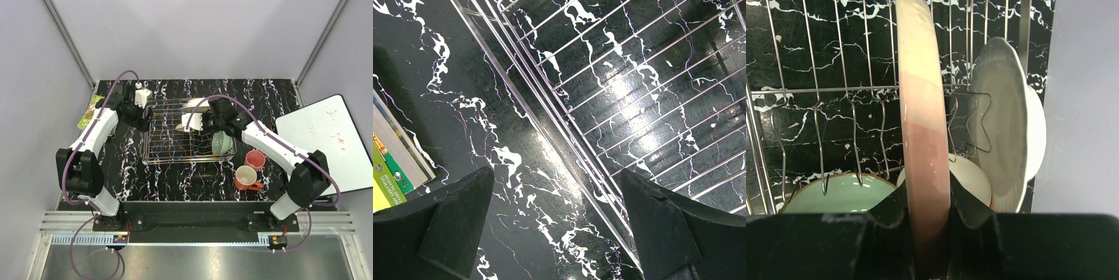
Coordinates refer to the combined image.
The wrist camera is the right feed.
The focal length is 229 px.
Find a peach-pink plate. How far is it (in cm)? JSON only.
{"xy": [920, 117], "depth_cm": 7.5}
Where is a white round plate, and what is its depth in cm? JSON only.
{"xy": [1002, 117], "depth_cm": 27.4}
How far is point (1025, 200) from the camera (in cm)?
57.1
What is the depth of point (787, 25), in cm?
23.5
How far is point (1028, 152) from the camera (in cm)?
17.1
